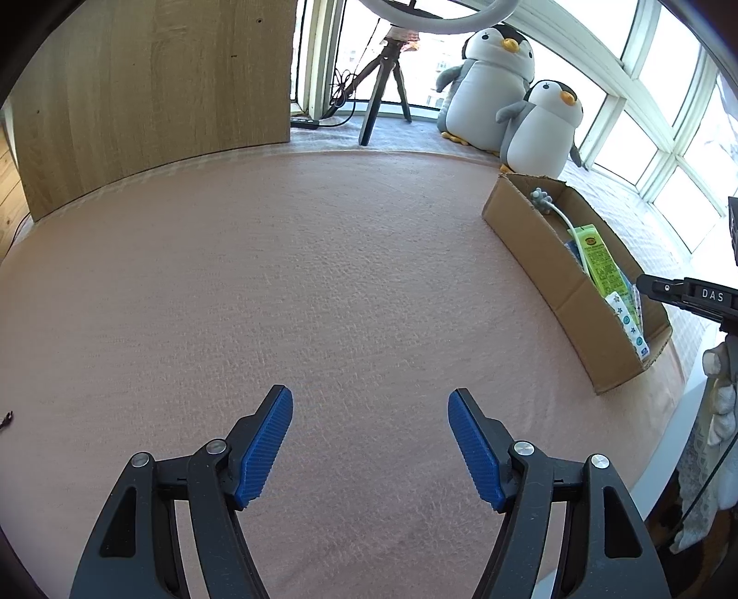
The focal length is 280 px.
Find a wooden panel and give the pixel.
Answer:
[152,92]

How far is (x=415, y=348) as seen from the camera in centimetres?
20.8

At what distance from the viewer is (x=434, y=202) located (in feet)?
1.04

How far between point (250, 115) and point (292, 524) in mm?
468

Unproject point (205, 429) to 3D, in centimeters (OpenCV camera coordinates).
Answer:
(-10.7, 7.4, 15.1)

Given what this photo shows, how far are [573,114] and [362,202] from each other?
1.300 feet

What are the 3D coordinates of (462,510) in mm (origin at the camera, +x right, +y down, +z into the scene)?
(60, 128, 147)

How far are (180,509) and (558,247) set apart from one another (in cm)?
36.8

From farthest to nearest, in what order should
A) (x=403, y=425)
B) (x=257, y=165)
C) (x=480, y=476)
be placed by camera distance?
(x=257, y=165)
(x=403, y=425)
(x=480, y=476)

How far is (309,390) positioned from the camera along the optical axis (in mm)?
179

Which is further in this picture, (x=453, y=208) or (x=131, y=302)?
(x=453, y=208)

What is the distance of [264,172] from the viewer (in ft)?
1.01

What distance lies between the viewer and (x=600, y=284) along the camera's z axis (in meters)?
0.23

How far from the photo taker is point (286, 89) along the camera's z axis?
29.8 cm

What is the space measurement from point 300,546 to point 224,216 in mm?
295

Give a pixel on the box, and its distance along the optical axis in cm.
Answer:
(554, 277), 23.8 cm

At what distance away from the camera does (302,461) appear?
6.03 inches

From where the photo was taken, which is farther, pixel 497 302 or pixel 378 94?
pixel 378 94

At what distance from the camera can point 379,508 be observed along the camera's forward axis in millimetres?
143
